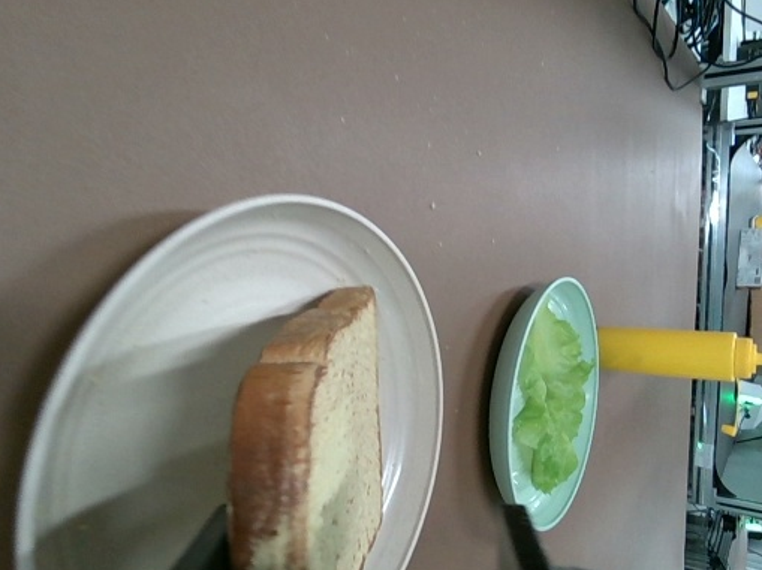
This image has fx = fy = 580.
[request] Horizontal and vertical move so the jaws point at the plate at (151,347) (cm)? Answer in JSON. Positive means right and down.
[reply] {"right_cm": -7.3, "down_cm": -4.8}
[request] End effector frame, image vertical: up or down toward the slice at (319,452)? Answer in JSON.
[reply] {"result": "up"}
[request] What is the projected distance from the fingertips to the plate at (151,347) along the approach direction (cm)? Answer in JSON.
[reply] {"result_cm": 2.5}
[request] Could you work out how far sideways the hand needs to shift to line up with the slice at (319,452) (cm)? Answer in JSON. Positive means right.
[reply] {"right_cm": -1.0}
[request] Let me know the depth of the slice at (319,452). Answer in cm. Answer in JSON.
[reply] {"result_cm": 13.1}
